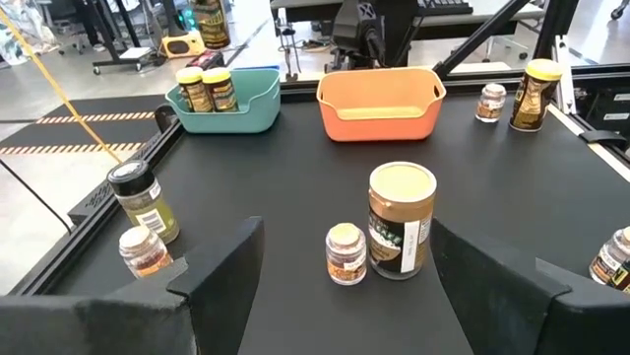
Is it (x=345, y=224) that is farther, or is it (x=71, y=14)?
(x=71, y=14)

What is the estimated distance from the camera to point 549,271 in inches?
2.61

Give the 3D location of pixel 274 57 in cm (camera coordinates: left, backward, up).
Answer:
(45.6, -333.9, 128.7)

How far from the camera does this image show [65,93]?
11.148 feet

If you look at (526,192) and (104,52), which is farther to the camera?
(104,52)

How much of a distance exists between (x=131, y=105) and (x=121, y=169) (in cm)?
311.5

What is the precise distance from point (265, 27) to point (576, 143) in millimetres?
4320

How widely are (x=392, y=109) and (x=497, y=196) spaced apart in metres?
0.280

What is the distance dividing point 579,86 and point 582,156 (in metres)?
0.282

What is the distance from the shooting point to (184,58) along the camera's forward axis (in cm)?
393.0

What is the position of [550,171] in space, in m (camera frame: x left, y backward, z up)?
(-0.335, -0.455, 0.014)

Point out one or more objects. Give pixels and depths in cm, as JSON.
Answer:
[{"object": "tiny jar", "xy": [346, 253], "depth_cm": 30.9}, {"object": "tan-lidded jar", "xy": [403, 219], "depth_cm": 28.0}]

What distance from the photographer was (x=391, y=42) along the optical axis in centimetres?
101.6

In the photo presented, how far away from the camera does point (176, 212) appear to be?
454mm

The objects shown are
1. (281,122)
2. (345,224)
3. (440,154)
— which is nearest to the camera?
(345,224)

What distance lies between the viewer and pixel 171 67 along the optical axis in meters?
3.770

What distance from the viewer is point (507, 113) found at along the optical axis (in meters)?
0.593

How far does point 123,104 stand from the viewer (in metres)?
3.018
